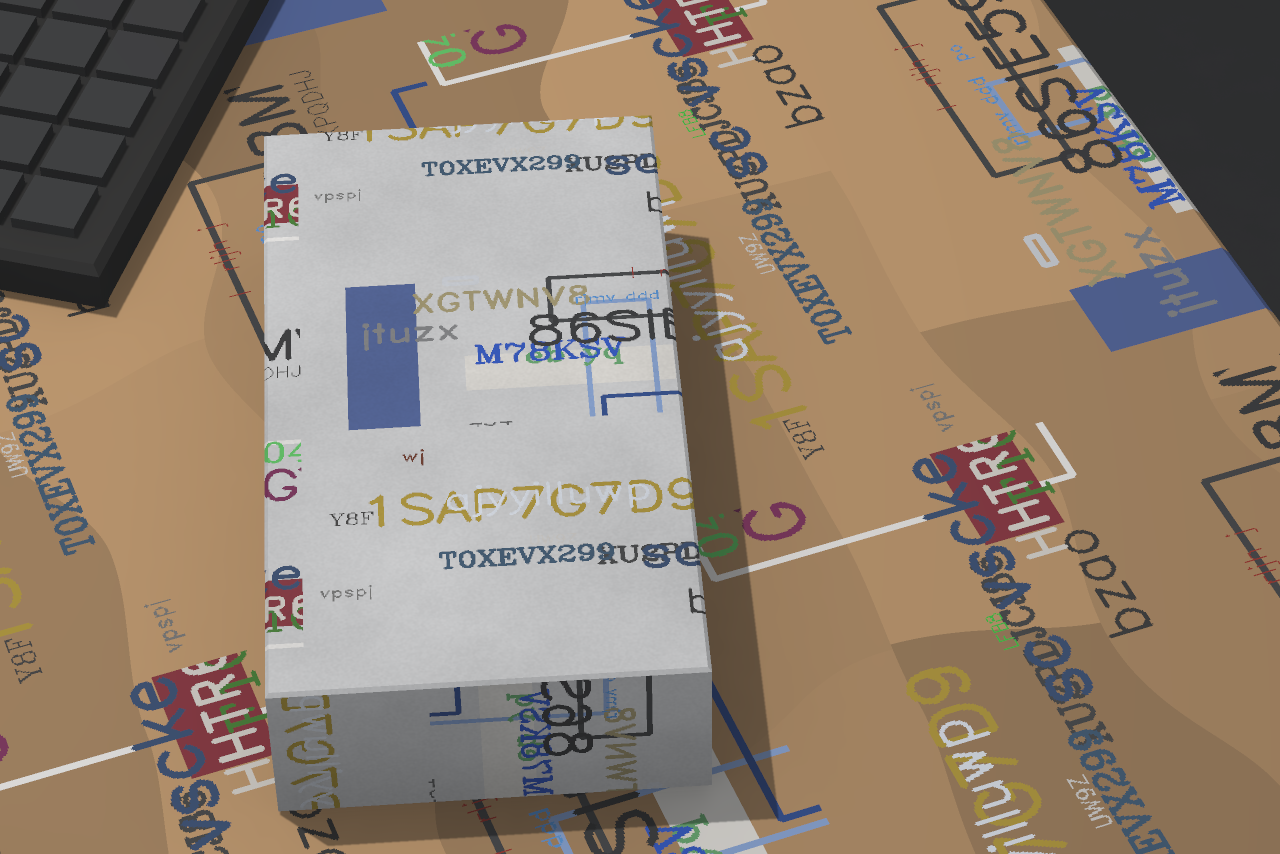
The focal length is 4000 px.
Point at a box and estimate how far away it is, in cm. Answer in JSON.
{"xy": [476, 469], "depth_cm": 86.1}
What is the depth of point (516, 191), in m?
0.925
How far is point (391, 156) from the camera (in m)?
0.934
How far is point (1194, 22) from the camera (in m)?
2.341
